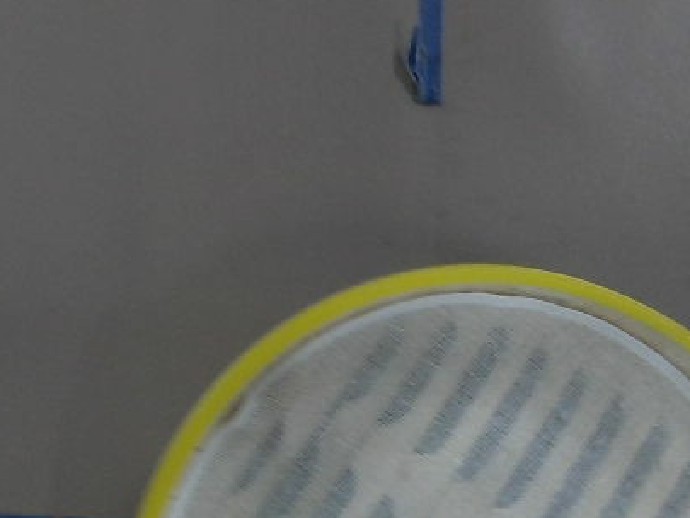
Quick check: how far is pixel (74, 276) from pixel (334, 38) (inches)?
6.2 inches.

Quick check: how far is pixel (268, 51) from pixel (423, 283) (inches)?
6.0 inches.

Is pixel (443, 321) or pixel (108, 370) the nearer one?
Pixel (443, 321).

between pixel (423, 283) and pixel (74, 276) which is further from camera
Pixel (74, 276).

